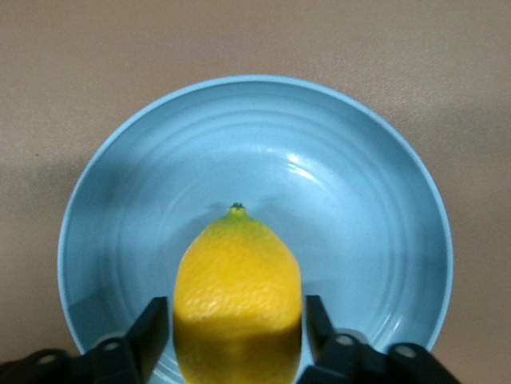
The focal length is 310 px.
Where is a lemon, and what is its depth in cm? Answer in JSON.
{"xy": [238, 280], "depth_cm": 12.1}
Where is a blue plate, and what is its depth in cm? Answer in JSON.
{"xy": [359, 200], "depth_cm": 16.8}
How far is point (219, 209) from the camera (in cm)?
17.1
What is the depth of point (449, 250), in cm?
15.2
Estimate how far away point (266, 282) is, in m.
0.123
